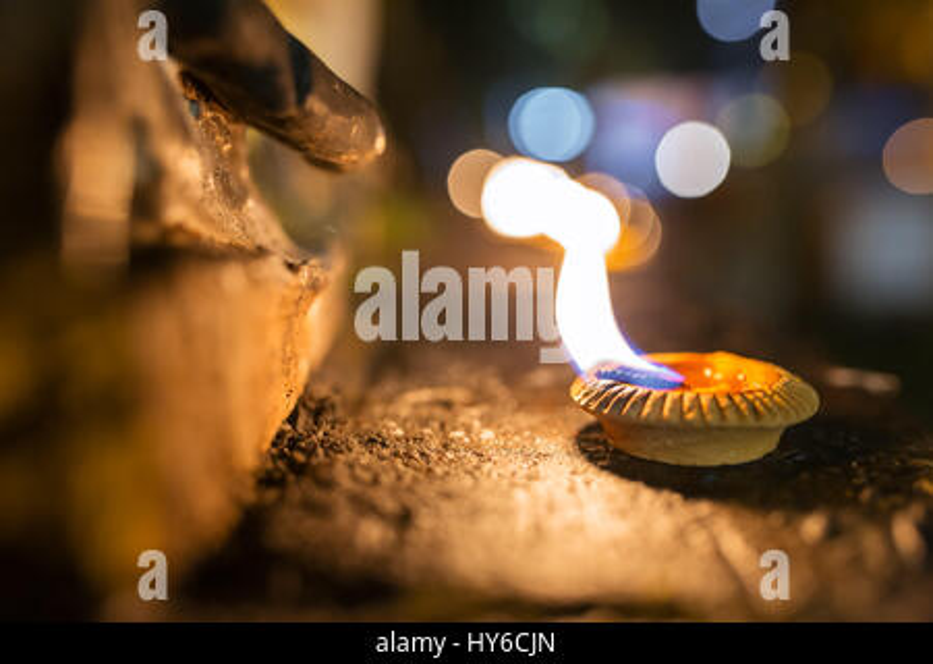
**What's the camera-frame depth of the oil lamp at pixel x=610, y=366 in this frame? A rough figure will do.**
24 cm

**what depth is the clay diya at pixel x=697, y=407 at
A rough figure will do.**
22 cm

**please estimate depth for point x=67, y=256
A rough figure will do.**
21 cm

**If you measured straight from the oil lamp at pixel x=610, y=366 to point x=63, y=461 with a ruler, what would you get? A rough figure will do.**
14 cm

